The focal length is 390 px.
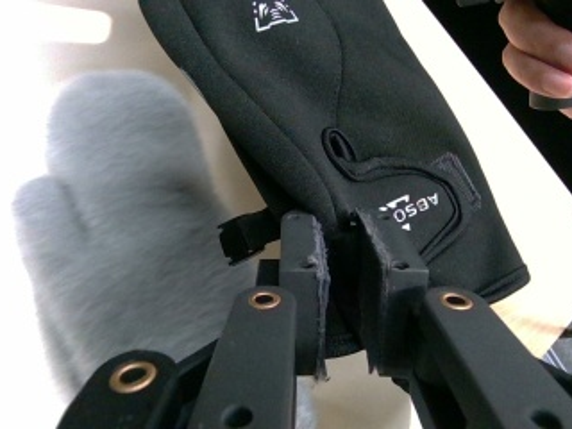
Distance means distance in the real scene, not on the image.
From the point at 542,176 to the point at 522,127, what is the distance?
11.6 cm

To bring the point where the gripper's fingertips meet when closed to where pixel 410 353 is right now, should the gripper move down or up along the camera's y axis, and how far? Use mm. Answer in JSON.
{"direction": "down", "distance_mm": 22}

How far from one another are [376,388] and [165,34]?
0.255m

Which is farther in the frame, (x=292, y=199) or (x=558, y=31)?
(x=558, y=31)

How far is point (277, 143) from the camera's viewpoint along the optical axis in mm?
102

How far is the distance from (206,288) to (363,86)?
15.7cm

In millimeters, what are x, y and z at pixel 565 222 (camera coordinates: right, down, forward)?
(390, 11, 521)

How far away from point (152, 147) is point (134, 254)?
0.068 m

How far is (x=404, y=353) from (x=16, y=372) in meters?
0.195

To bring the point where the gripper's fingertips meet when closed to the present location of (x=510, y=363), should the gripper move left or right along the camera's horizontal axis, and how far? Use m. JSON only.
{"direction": "right", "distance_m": 0.018}

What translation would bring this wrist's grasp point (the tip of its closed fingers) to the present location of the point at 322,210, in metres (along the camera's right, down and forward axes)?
(-0.005, -0.008, -0.008)

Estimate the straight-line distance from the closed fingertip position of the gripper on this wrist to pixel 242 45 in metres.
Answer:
0.063

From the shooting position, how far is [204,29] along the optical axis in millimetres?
106

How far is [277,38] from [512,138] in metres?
0.573

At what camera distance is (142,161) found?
24.2cm

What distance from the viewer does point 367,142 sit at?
0.434 ft

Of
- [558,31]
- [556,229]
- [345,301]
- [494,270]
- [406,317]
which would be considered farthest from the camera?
[556,229]

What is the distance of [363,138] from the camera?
132 mm

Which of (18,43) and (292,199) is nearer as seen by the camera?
(292,199)

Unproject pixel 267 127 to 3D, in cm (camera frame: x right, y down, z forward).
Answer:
(-0.5, -2.3, 10.2)

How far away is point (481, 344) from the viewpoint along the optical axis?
0.196 ft

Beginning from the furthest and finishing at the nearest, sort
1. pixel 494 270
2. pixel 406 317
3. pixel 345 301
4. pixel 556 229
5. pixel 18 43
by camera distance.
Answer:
pixel 556 229 → pixel 18 43 → pixel 494 270 → pixel 345 301 → pixel 406 317

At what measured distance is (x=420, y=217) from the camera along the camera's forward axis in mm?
132

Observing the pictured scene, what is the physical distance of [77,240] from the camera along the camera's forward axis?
22.4cm

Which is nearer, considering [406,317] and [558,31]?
[406,317]

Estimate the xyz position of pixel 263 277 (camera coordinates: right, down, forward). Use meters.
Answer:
(-0.005, 0.014, 0.086)

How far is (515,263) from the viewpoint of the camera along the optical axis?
149 millimetres
